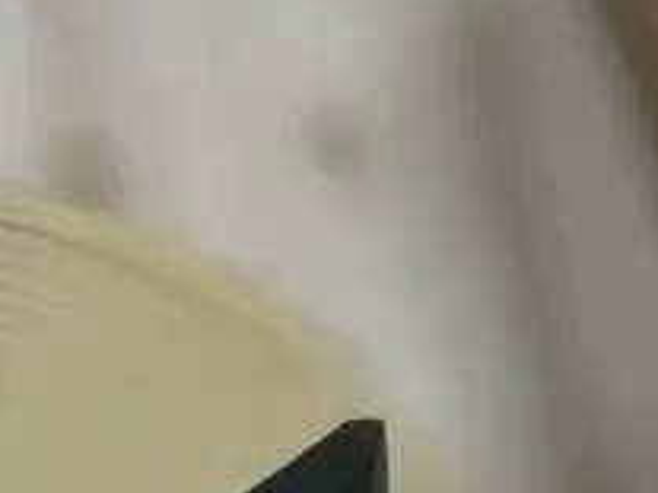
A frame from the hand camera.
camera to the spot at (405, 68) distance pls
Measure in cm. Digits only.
26.5
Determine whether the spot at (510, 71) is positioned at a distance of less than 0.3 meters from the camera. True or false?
true
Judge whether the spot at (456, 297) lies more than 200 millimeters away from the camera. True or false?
true
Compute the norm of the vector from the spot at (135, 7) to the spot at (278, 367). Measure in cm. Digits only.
10.5
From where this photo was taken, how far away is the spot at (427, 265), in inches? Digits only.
9.9
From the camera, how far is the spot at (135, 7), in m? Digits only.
0.288
